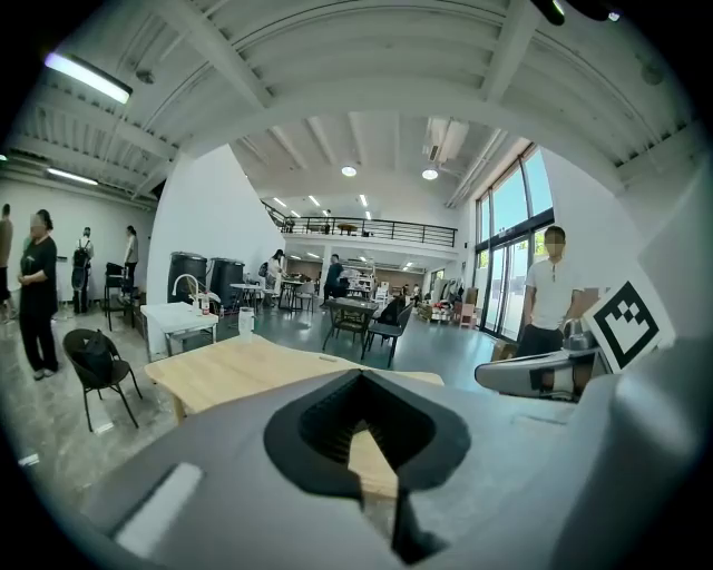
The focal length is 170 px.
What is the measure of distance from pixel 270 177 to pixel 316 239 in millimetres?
4363

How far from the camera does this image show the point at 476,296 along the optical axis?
4402 millimetres

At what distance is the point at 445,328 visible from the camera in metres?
3.98

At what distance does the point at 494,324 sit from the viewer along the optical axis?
3547 mm

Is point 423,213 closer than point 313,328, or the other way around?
point 313,328

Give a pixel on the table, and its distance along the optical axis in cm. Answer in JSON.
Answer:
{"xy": [228, 369], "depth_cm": 64.4}

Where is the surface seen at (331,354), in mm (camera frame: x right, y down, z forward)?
(-321, 820, 1956)

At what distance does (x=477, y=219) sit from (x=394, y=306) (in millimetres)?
4889

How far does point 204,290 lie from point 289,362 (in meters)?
2.42

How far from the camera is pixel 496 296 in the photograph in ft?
11.96

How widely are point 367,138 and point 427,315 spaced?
6.17 metres

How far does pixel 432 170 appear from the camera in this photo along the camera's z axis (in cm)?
437.9

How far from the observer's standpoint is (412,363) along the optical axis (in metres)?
1.98

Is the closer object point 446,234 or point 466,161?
point 466,161

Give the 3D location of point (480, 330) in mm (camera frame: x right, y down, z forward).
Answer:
(3419, 1192, 4016)

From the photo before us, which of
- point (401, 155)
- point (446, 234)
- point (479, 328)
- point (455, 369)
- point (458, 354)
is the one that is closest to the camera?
point (455, 369)

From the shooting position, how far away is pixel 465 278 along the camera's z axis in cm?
494.4

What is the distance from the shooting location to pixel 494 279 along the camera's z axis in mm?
3821
